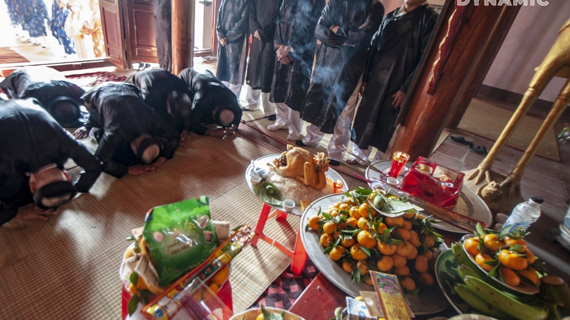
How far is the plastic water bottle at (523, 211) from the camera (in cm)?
158.6
